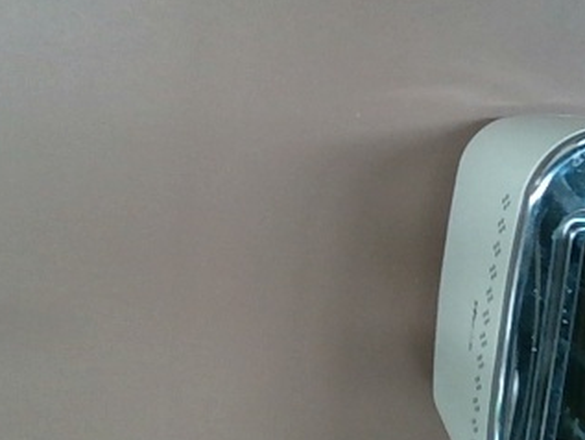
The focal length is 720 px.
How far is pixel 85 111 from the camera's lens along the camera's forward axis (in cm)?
52.3

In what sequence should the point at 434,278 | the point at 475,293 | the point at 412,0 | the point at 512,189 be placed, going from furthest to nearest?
the point at 434,278
the point at 412,0
the point at 475,293
the point at 512,189

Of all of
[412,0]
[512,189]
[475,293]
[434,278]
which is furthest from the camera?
[434,278]

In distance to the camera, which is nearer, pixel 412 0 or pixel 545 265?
pixel 545 265

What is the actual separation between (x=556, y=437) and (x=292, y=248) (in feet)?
0.75

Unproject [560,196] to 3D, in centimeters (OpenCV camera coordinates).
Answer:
(13.2, -1.1, 34.9)

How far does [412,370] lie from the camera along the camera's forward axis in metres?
0.56

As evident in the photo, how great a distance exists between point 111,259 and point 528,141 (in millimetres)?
314

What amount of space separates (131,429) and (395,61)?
34.9 cm

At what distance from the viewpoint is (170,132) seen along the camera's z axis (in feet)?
1.72

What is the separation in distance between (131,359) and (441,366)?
0.24m

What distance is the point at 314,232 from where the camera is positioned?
1.763 feet

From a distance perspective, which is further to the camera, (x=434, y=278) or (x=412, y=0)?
(x=434, y=278)

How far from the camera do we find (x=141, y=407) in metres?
0.56

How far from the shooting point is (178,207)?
535 mm

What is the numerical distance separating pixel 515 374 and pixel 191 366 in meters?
0.27

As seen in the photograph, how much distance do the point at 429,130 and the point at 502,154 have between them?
111 mm

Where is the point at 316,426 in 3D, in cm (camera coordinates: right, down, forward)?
(1.9, 16.3, 56.5)

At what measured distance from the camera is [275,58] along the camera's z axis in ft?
1.69

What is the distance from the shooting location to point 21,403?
563 mm

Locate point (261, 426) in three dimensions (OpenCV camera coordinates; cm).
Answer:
(-2.5, 16.3, 56.5)

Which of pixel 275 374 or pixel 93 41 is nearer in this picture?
pixel 93 41

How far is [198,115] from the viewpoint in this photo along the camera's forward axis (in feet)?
1.72
